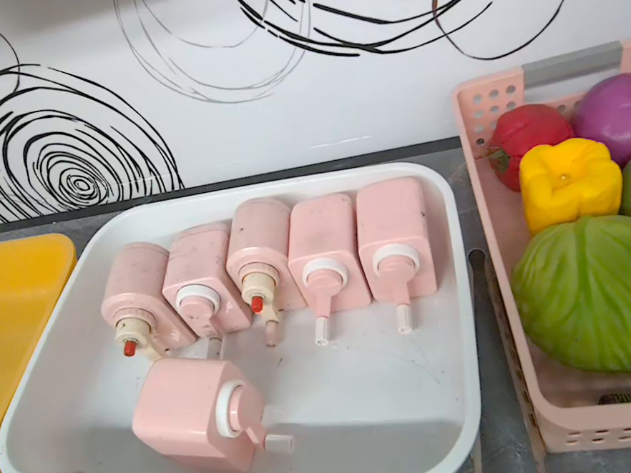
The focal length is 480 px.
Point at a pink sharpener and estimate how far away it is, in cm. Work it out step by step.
Position in the image: (390, 204)
Opposite edges: (360, 261), (430, 251)
Apparent size = sqrt((430 - 360)**2 + (261 - 251)**2) = 71 px
Real size ~ 5.3 cm
Depth = focal length * real size / apparent size = 480 * 5.3 / 71 = 35.8 cm
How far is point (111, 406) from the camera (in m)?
0.430
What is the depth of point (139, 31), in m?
0.506
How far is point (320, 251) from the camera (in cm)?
36.8
